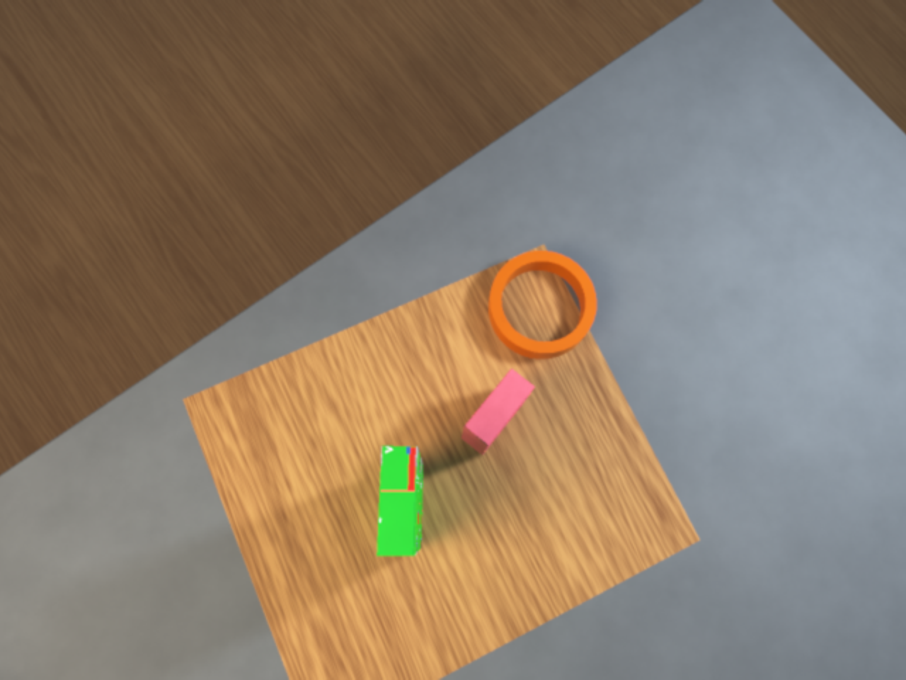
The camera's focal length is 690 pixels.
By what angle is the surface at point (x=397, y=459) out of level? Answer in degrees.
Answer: 0 deg
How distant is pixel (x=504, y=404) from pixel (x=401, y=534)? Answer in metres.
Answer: 0.151 m
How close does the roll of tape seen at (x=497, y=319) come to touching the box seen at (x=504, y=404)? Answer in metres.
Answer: 0.033 m
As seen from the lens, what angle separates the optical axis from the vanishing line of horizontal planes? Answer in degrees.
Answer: 75 deg
